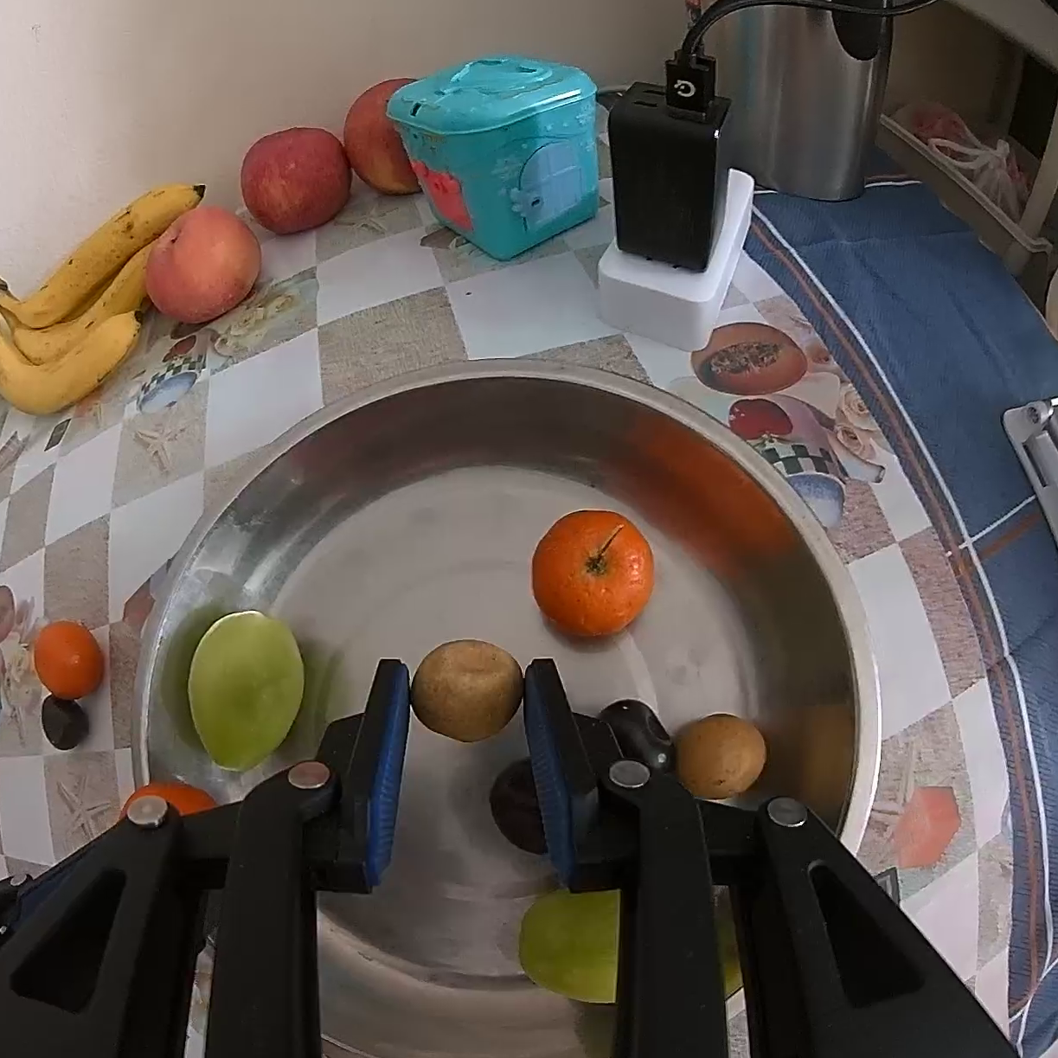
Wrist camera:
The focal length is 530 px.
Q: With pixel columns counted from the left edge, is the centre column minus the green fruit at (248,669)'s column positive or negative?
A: positive
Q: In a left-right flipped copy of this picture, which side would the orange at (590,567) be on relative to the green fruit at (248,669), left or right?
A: left
